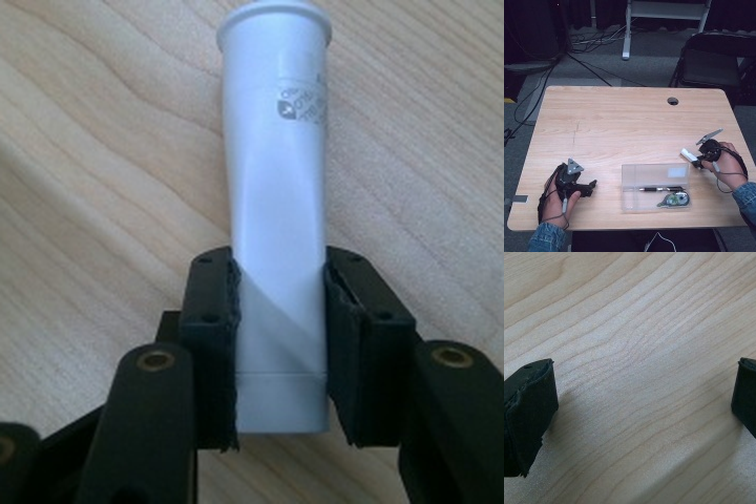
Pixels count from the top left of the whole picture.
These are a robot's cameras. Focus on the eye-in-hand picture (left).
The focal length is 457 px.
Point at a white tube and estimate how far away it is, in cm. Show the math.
Pixel: (276, 210)
Endpoints: (231, 216), (324, 216)
Span in pixels = 324 - 231 = 93 px
Real span ~ 1.6 cm
Distance from the camera = focal length * real span / span in pixels = 457 * 1.6 / 93 = 7.9 cm
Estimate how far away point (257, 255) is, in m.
0.079
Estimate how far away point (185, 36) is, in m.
0.120
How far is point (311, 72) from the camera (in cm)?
8.1
